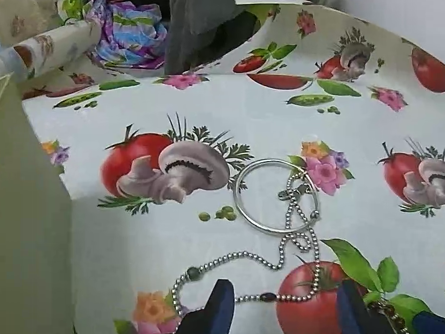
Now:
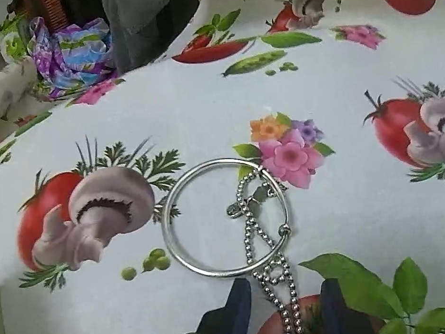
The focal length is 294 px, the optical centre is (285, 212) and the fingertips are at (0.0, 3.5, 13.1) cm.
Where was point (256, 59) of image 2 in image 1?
[312, 98]
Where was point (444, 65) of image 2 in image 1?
out of view
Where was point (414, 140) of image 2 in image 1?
[409, 185]
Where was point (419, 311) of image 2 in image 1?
[391, 292]
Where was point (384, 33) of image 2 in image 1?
[407, 101]
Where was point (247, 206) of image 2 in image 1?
[293, 193]
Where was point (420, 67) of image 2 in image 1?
[427, 133]
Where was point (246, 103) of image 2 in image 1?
[300, 127]
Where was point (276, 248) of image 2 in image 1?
[308, 223]
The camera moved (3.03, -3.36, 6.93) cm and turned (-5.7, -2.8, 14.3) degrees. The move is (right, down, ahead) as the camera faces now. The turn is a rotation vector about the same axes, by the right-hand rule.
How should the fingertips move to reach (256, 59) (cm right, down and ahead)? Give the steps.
Match in image 1: (312, 98)
Lens distortion: too large to triangulate
Depth ≈ 20.7 cm
Right of the camera ≈ -2.3 cm
Down from the camera ≈ -12.0 cm
From the fingertips = (right, down, depth) - fingertips = (-2.3, -12.0, 20.7) - (0.0, 3.5, 13.1) = (-2.3, -15.5, 7.6) cm
Between the fingers? no
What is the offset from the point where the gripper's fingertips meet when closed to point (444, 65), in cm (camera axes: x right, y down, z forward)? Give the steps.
Match in image 1: out of view, so can't triangulate
Depth ≈ 20.7 cm
Right of the camera ≈ 14.1 cm
Down from the camera ≈ -13.1 cm
From the fingertips = (right, down, depth) - fingertips = (14.1, -13.1, 20.7) - (0.0, 3.5, 13.1) = (14.1, -16.6, 7.6) cm
Between the fingers? no
